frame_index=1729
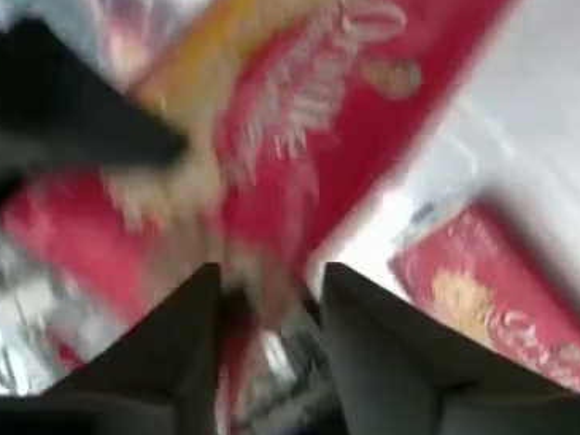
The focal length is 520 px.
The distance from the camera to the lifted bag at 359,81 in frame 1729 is 0.129 m.
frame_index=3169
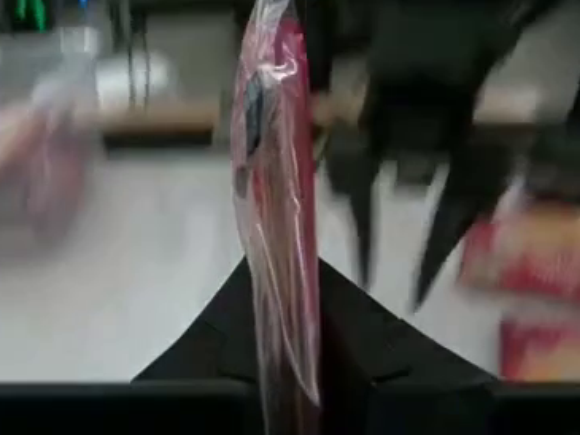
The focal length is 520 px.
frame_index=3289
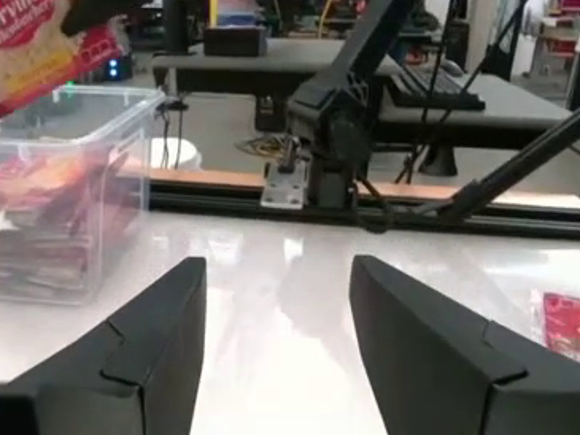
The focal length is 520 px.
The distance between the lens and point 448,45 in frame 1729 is 0.129 m.
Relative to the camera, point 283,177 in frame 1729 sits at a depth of 0.123 m.
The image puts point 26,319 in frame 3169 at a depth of 0.397 m.
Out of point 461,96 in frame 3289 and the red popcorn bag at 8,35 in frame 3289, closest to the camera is the red popcorn bag at 8,35 in frame 3289.
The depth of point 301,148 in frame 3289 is 0.608 m.
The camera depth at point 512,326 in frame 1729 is 0.263 m.
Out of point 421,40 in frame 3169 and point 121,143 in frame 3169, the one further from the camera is point 121,143 in frame 3169.
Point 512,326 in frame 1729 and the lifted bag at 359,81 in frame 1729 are 0.183 m apart.
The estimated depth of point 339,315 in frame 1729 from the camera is 0.100 m.
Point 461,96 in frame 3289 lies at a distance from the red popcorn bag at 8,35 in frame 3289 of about 0.785 m.
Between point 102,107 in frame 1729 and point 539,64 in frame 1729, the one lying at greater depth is point 539,64 in frame 1729.
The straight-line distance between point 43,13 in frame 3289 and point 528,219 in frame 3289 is 0.554 m.
